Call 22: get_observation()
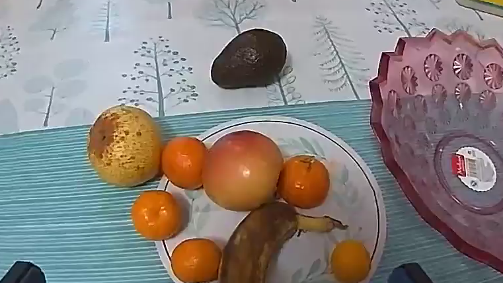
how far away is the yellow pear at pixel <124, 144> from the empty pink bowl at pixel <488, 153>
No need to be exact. 0.37 m
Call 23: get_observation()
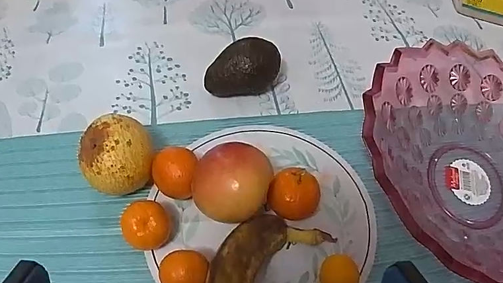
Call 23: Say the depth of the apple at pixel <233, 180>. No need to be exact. 0.31 m
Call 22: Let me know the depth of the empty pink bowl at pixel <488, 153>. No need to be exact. 0.36 m
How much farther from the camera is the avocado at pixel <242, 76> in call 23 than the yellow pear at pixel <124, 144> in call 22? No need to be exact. 0.07 m
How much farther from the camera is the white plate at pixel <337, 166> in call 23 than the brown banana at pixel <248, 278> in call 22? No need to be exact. 0.10 m
